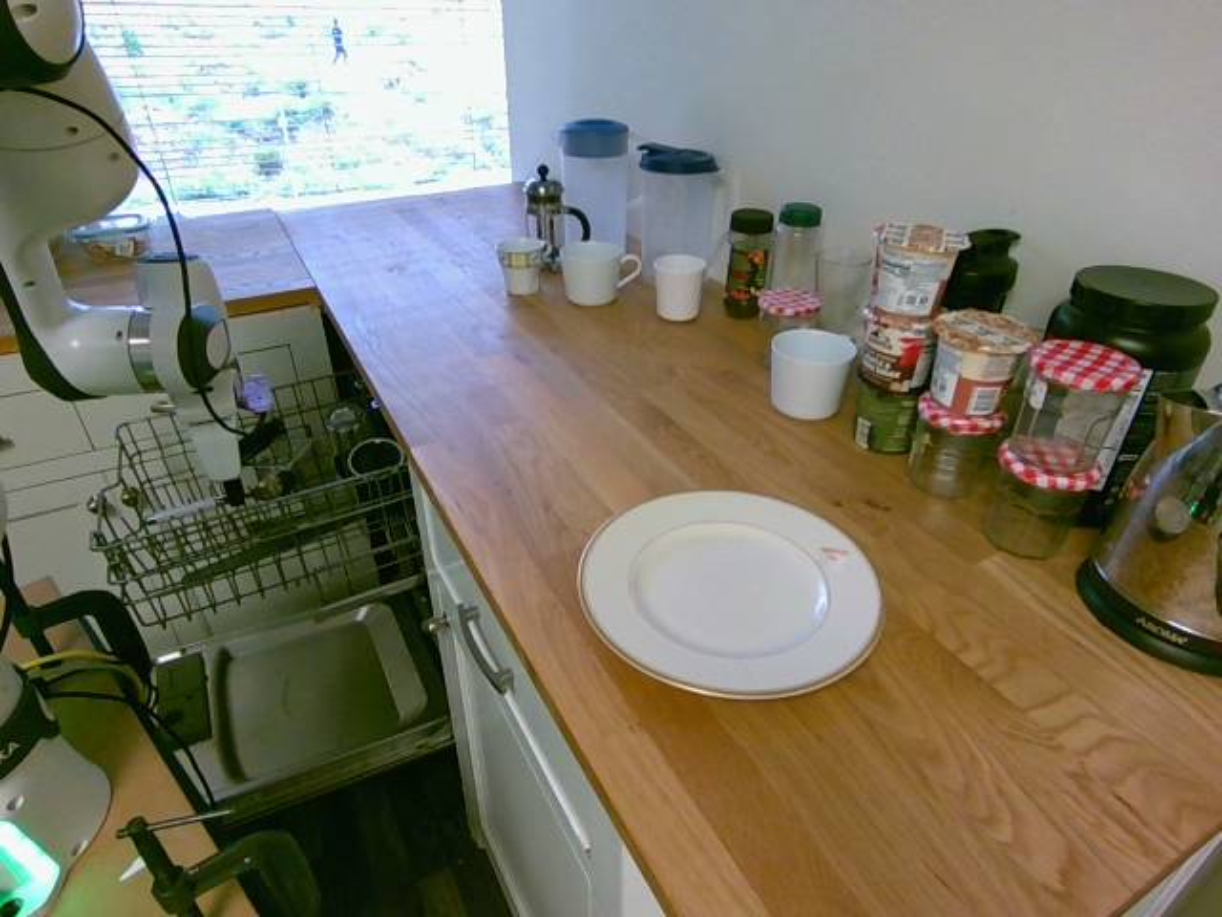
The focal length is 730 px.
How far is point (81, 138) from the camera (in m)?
0.583
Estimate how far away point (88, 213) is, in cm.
63.2
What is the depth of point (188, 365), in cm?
77.8
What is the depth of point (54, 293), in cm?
72.7
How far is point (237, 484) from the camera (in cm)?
100.0
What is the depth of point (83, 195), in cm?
61.7
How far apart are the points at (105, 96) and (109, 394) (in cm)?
32.8
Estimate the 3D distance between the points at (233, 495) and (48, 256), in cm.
38.8
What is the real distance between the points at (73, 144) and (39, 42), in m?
0.153
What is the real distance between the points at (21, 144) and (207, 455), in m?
0.390
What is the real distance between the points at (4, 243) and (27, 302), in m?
0.069
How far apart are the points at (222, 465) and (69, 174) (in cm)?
37.6
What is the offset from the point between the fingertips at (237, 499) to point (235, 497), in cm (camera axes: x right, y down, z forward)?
0.3, -0.3, -1.1
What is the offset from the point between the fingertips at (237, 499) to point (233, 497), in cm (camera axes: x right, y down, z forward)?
0.1, -0.3, -1.3
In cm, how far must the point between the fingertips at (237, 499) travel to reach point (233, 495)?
1.6
